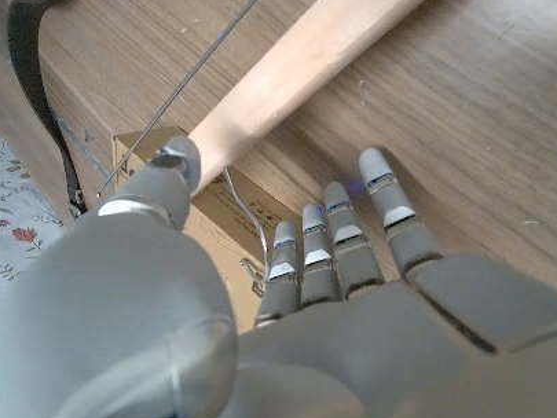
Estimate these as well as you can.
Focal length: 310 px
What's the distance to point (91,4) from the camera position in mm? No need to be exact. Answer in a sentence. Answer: The depth of point (91,4) is 340 mm.
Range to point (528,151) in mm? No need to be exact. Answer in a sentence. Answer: The distance from the camera to point (528,151) comes out to 148 mm.
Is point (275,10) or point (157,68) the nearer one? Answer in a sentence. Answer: Of the two, point (275,10) and point (157,68), the one nearest the camera is point (275,10).
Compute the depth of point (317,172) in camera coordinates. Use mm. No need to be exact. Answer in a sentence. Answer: The estimated depth of point (317,172) from the camera is 223 mm.
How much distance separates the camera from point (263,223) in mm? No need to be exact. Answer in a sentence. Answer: Seen from the camera, point (263,223) lies at a depth of 224 mm.
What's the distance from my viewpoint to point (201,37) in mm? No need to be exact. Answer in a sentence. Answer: As far as I can tell, point (201,37) is 254 mm from the camera.
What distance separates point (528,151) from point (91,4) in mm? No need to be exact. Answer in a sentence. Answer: Taking depth into account, point (528,151) and point (91,4) are 413 mm apart.
